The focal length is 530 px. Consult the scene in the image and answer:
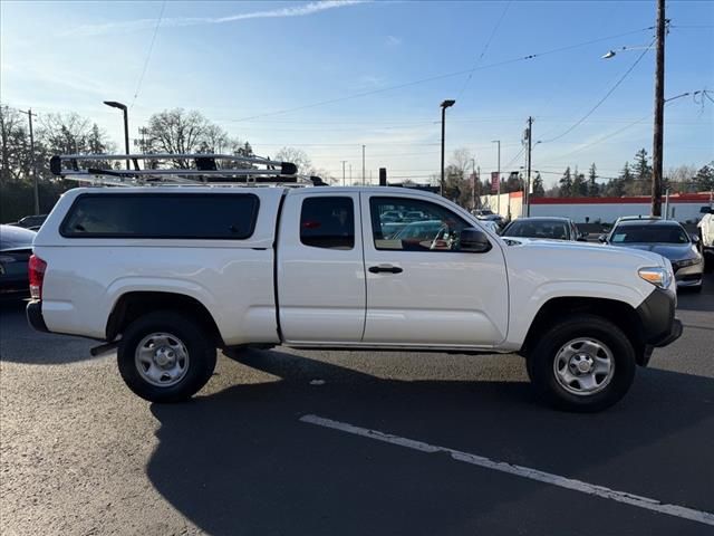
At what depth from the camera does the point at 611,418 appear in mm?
4480

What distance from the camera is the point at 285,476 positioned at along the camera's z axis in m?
3.59

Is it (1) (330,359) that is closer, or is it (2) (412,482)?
(2) (412,482)

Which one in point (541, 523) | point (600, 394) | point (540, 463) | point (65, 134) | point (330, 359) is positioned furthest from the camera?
point (65, 134)

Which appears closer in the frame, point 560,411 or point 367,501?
point 367,501

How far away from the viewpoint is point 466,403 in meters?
4.86

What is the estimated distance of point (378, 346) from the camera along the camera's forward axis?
483 cm

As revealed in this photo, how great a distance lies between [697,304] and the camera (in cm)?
984

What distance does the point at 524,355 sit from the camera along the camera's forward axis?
4957 millimetres

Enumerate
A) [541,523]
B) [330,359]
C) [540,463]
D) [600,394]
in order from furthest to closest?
1. [330,359]
2. [600,394]
3. [540,463]
4. [541,523]

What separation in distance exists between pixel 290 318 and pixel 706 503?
10.7ft

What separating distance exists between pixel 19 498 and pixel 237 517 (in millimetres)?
1471

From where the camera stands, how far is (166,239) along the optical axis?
15.8 feet

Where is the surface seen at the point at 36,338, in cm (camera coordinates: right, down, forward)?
(-455, 100, 752)

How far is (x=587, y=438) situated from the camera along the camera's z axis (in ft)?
13.4

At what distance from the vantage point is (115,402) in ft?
16.5

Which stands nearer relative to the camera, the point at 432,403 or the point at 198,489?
the point at 198,489

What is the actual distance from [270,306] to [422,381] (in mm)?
1818

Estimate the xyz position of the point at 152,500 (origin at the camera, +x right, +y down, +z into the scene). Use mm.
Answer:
(-1275, 1449, 3305)

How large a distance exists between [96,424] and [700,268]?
11.2 m

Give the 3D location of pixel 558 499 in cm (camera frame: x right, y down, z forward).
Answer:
(122, 141, 323)

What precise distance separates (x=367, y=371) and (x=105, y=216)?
3088 millimetres

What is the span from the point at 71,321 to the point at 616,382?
490 cm
